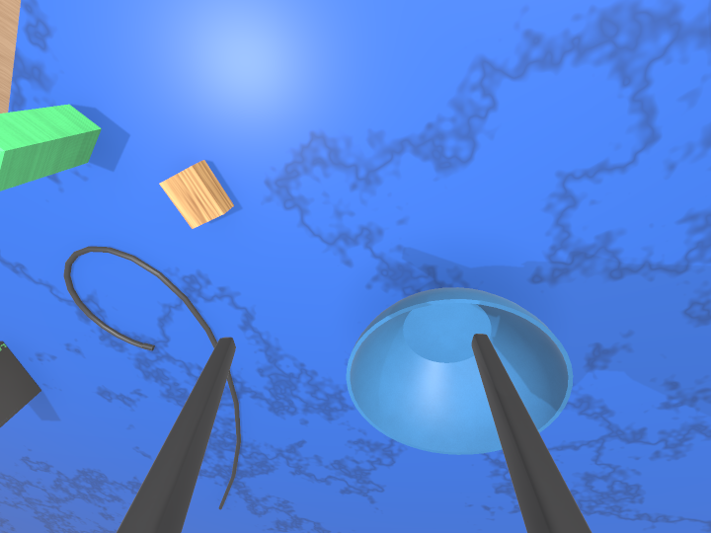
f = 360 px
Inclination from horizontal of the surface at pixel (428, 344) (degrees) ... 0
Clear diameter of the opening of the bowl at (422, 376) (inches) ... 5.0
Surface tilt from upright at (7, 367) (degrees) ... 0
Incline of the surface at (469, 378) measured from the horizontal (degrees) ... 49
